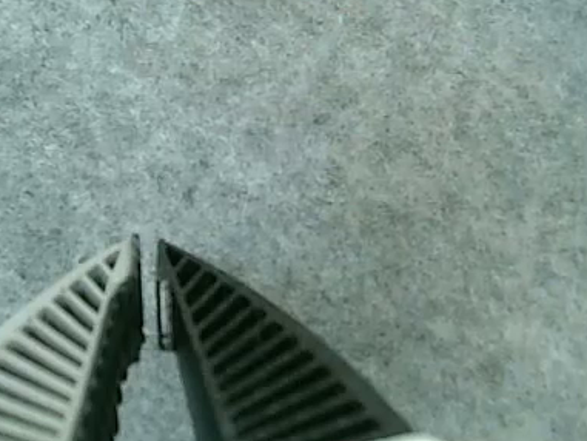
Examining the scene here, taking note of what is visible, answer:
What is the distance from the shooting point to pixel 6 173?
0.166 meters

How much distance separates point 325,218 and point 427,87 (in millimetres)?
53

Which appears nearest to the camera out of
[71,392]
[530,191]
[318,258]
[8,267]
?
[71,392]

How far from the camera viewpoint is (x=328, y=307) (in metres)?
0.183

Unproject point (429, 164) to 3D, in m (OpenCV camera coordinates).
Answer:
(0.038, -0.016, 0.201)

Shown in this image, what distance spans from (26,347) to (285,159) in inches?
4.07

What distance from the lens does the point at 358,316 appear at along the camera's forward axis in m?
0.185

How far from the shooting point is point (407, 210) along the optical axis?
196 millimetres

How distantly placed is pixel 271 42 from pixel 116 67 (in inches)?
1.79

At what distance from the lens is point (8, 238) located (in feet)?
0.535

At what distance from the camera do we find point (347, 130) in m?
0.196

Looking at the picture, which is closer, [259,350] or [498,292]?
[259,350]

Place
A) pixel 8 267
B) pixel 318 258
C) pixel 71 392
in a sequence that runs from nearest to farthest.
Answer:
1. pixel 71 392
2. pixel 8 267
3. pixel 318 258

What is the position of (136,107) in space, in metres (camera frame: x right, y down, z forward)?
(-0.041, -0.030, 0.179)

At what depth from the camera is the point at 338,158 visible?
193 millimetres

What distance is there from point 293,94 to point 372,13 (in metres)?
0.039

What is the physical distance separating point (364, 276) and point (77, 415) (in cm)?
11.0

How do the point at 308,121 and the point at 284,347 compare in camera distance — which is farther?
the point at 308,121

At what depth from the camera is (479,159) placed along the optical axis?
0.206 metres

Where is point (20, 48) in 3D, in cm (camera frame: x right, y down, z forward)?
(-7.1, -4.5, 17.2)

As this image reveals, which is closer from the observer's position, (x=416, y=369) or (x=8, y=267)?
(x=8, y=267)

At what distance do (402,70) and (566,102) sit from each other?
5.3 centimetres

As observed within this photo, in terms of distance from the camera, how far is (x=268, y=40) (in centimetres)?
19.5
